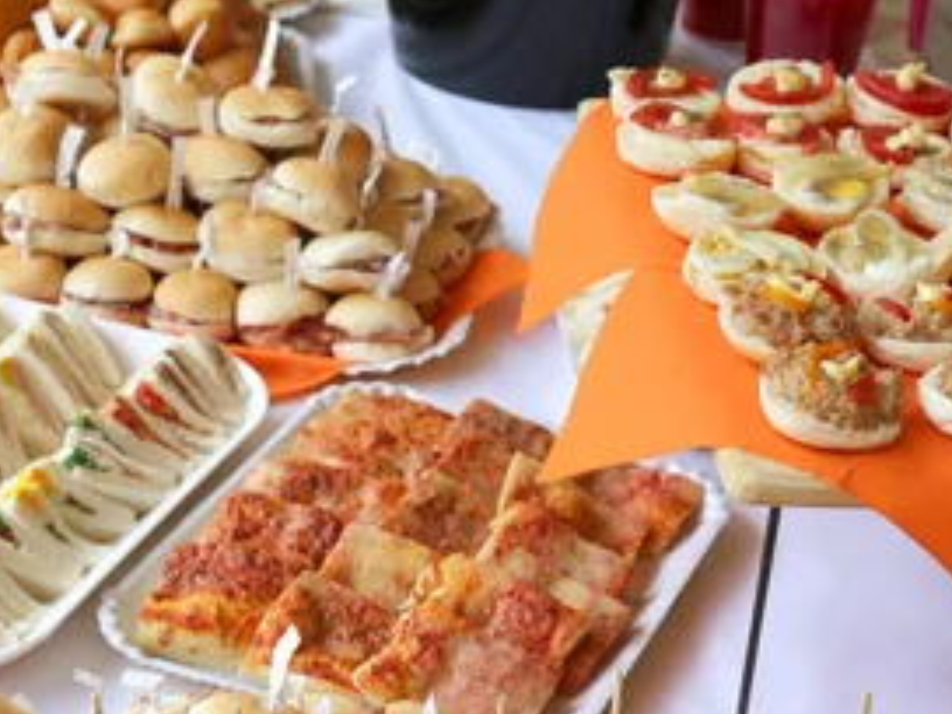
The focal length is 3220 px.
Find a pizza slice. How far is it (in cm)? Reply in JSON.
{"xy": [477, 649], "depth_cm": 166.6}
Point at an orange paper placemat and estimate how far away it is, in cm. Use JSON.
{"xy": [281, 365], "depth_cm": 197.2}
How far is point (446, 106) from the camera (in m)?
2.343
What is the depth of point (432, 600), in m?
1.692
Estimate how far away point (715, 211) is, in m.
1.764
